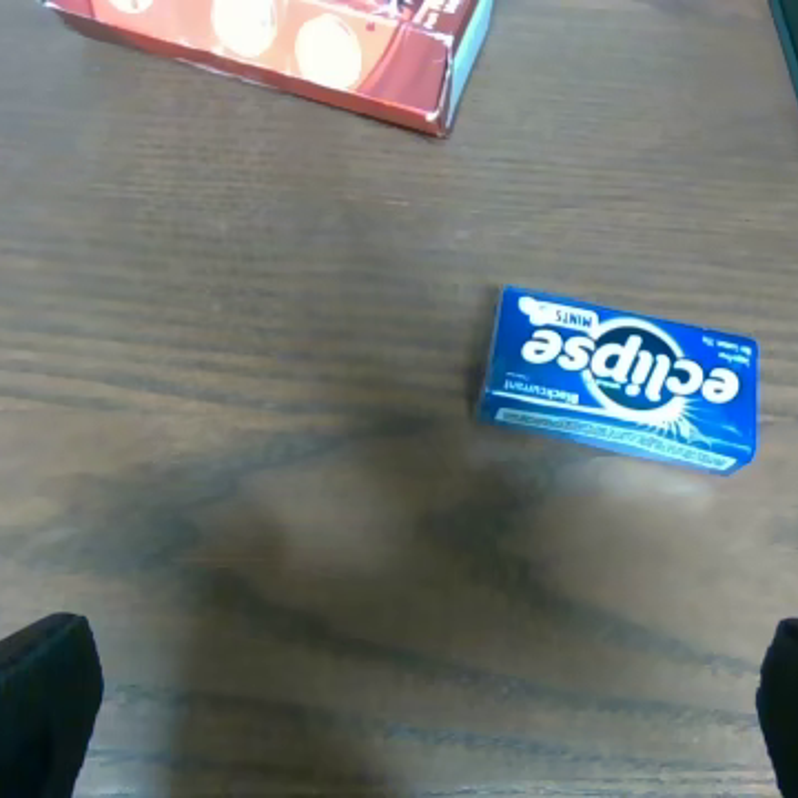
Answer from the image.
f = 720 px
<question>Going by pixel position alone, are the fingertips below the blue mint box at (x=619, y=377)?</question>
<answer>yes</answer>
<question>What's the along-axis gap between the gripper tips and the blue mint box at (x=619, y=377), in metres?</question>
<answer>roughly 0.110m</answer>
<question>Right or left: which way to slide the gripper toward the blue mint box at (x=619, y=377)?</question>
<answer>right</answer>
